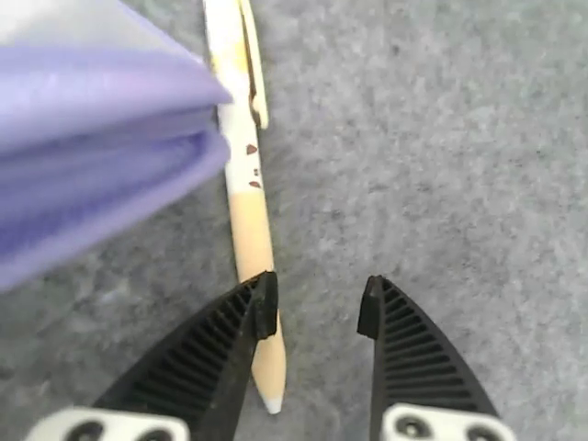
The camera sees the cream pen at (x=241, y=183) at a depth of 12.5 centimeters.
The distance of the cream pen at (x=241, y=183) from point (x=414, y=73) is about 7.2 centimeters.
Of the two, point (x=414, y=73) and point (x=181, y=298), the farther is point (x=414, y=73).
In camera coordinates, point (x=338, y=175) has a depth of 13.6 centimeters.
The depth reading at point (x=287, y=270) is 13.1 centimeters.
